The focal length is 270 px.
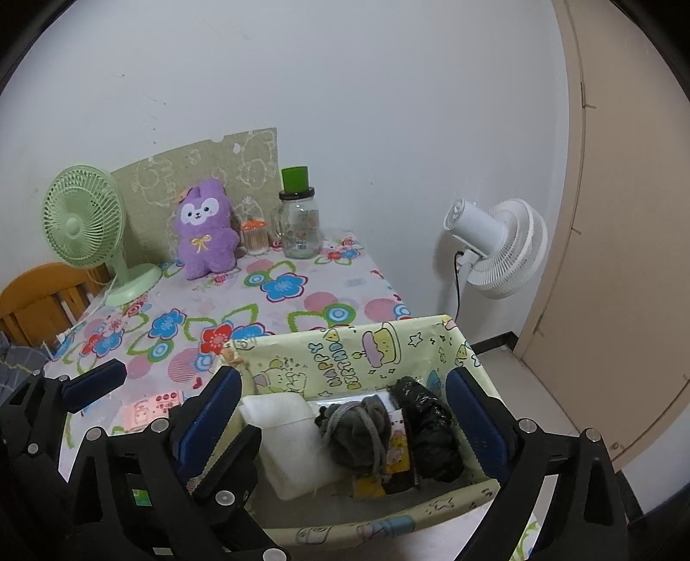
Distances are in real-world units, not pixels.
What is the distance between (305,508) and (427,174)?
0.746m

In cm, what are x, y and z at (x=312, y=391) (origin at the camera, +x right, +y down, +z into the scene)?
(-2.8, 8.9, 23.4)

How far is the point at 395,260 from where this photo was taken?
771 millimetres

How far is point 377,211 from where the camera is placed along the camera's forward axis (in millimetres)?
677

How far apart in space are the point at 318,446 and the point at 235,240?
467 millimetres

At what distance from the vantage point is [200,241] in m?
0.478

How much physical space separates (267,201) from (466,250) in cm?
51.5

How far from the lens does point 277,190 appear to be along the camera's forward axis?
590 mm

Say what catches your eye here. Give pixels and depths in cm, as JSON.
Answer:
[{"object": "black crinkled bag", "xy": [431, 432], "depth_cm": 17.6}, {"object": "purple plush toy", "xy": [207, 233], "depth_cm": 48.1}, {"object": "pink card", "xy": [151, 406], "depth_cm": 23.4}, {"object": "white folded cloth", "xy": [289, 436], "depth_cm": 17.6}, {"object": "yellow cartoon-print basket", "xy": [345, 350], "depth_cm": 21.7}]

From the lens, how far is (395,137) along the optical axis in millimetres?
574

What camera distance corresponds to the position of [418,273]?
816mm

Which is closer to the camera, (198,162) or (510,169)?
(198,162)

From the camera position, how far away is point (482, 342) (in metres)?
1.147

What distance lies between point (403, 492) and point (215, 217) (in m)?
0.555

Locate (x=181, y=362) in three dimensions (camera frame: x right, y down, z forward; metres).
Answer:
(-0.221, 0.091, 0.309)

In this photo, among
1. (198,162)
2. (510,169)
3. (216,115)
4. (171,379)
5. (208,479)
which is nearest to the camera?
(208,479)

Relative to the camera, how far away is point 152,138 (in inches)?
16.73

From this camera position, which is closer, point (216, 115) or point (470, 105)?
point (216, 115)
